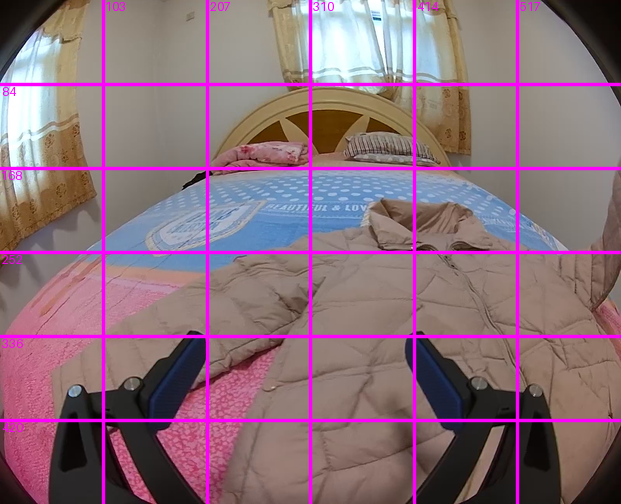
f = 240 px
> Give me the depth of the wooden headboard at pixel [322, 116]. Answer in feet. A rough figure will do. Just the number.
5
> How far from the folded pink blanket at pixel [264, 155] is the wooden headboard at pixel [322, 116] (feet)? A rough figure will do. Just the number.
2
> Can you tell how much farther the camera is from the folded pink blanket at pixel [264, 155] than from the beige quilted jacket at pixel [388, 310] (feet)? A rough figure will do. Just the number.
3
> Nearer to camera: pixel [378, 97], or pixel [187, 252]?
pixel [187, 252]
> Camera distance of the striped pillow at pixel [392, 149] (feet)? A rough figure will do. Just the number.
4
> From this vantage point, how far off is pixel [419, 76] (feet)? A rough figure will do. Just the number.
4
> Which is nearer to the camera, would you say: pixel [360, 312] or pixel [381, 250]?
pixel [360, 312]
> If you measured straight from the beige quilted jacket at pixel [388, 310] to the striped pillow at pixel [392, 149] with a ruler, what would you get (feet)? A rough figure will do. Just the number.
5
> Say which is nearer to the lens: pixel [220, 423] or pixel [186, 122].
pixel [220, 423]
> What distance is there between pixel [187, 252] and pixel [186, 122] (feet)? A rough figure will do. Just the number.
6
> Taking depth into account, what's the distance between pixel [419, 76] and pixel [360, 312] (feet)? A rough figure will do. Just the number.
6
